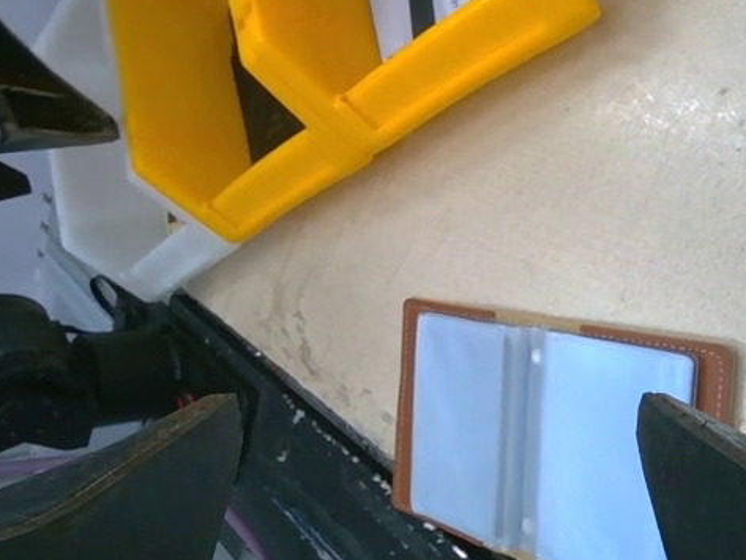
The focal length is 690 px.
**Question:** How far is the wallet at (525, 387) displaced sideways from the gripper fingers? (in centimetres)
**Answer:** right: 3.6 cm

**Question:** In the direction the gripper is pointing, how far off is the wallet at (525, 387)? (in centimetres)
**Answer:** 8.1 cm

